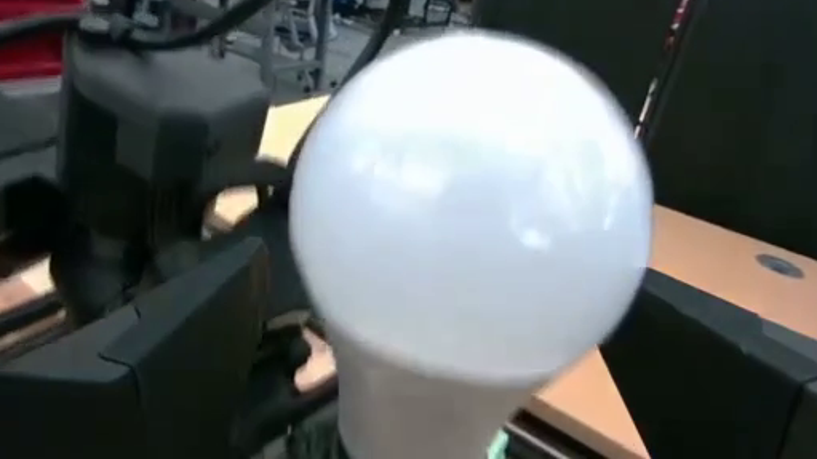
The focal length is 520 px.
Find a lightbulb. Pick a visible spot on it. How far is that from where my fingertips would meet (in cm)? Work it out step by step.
Where the fingertips would meet: pixel (430, 261), depth ≈ 10.9 cm
Lightbulb: pixel (470, 203), depth ≈ 6.7 cm
Ahead = object depth − fingertip depth = 6.7 − 10.9 = -4.2 cm
Right of the fingertips ≈ 0.1 cm
Down from the fingertips ≈ -1.5 cm
Straight-line distance = √(ahead² + right² + down²) = √((-4.2)² + 0.1² + (-1.5)²) = 4.5 cm
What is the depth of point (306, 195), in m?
0.077
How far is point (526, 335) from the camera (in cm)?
6.9
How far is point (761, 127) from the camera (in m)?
0.991
